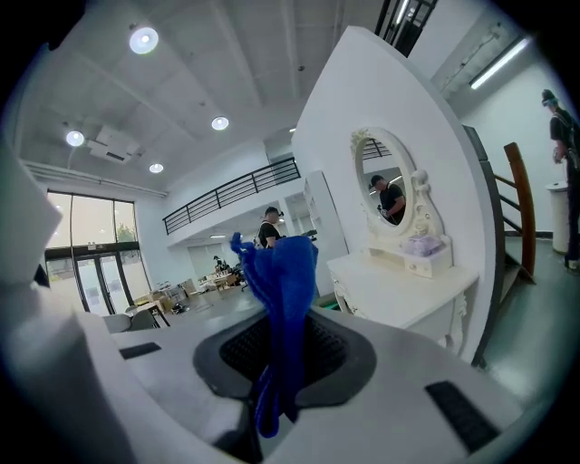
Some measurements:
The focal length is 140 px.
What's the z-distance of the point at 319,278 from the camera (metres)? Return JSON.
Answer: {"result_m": 1.86}
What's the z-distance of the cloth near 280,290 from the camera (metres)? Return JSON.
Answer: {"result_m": 0.09}
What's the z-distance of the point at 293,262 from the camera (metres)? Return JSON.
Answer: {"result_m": 0.09}
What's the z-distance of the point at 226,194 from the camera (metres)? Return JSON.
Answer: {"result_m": 4.24}
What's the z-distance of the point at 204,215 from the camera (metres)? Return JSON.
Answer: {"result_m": 4.27}
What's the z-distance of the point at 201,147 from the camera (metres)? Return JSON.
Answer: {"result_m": 3.80}
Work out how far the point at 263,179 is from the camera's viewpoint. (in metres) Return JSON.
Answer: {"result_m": 4.16}
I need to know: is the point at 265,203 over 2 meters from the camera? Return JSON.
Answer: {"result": true}
